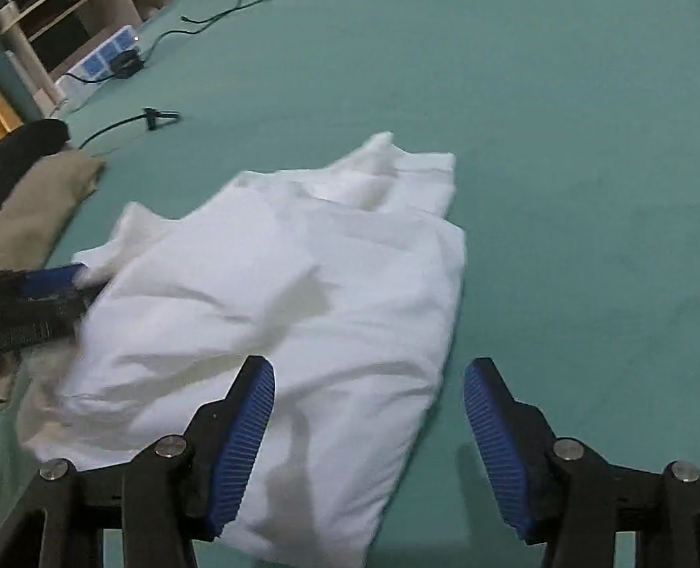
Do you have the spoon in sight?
No

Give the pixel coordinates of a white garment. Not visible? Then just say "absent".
column 291, row 328

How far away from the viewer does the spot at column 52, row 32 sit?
Approx. 123.0 centimetres

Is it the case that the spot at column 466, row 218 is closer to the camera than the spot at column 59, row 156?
Yes

